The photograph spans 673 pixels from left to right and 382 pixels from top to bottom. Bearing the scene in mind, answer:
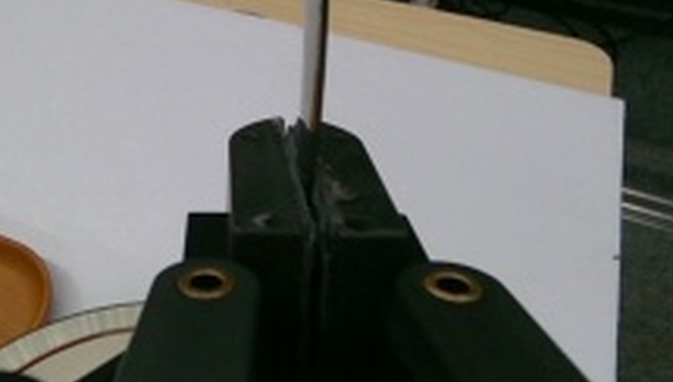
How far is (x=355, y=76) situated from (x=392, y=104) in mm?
32

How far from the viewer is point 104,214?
320 mm

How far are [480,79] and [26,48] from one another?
0.287 metres

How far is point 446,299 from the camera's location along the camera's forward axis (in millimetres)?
72

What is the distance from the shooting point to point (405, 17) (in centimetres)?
51.7

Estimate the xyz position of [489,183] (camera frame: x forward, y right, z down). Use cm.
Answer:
(36.6, 7.6, -0.5)

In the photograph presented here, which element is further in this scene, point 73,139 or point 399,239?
point 73,139

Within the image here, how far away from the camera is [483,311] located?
7.0 centimetres

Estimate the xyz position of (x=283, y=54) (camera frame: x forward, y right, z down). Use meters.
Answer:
(0.430, -0.034, -0.087)

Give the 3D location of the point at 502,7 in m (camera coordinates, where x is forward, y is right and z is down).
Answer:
(1.941, 0.453, -0.510)

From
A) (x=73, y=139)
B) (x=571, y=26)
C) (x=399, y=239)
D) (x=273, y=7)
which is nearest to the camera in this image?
(x=399, y=239)

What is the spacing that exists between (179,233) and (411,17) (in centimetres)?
28.3

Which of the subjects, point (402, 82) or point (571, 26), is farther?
point (571, 26)

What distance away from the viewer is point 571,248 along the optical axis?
1.117ft

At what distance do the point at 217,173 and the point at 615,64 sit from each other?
5.449 feet

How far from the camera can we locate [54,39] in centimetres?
41.9

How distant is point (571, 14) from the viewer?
6.410ft

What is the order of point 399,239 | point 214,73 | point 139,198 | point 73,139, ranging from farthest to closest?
1. point 214,73
2. point 73,139
3. point 139,198
4. point 399,239

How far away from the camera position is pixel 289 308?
80 millimetres

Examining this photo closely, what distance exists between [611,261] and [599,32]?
171.6 cm

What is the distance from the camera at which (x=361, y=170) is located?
0.093 m

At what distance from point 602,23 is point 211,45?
1.734 metres
